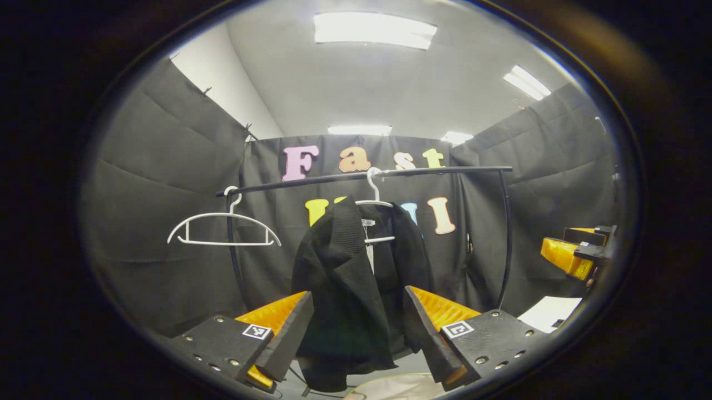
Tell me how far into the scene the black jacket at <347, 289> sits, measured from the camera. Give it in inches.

10.3 in

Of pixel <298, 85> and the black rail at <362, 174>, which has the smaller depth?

The black rail at <362, 174>

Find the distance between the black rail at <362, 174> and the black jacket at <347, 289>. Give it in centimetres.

31.6 cm

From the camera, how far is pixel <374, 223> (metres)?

0.441 m

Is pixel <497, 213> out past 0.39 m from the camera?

Yes

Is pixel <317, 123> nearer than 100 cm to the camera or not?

No

